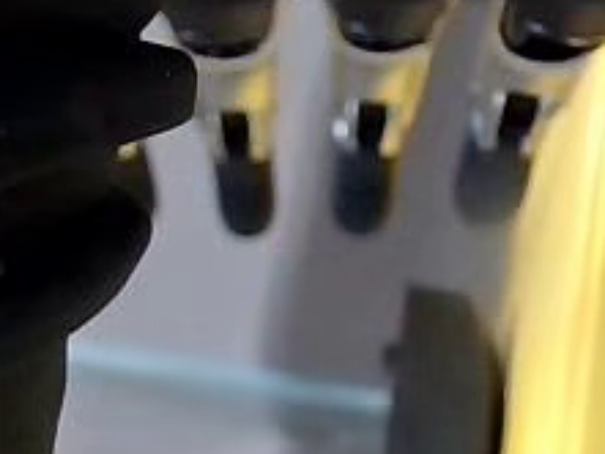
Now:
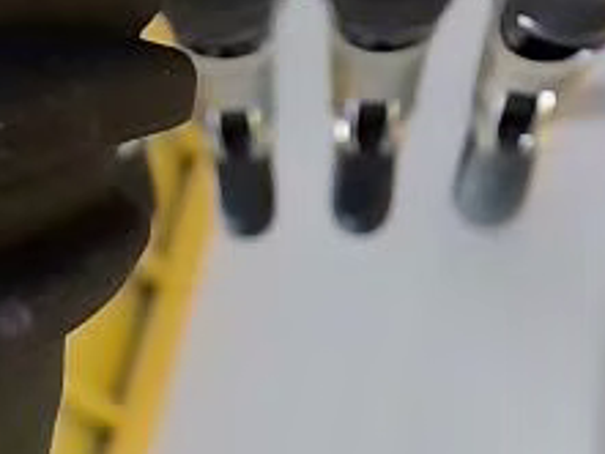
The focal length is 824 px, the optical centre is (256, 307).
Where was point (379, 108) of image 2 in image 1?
on the gripper
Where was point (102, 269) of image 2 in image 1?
on the gripper
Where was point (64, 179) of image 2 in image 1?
on the gripper
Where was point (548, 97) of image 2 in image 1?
on the gripper
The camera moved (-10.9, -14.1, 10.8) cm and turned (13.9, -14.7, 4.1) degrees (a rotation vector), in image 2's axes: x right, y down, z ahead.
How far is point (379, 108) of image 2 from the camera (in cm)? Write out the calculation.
Match in image 1: it moves with the camera, so can't triangulate
Estimated depth ≈ 15.4 cm
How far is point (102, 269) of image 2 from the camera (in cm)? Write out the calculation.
Match in image 1: it moves with the camera, so can't triangulate
Estimated depth ≈ 7.1 cm
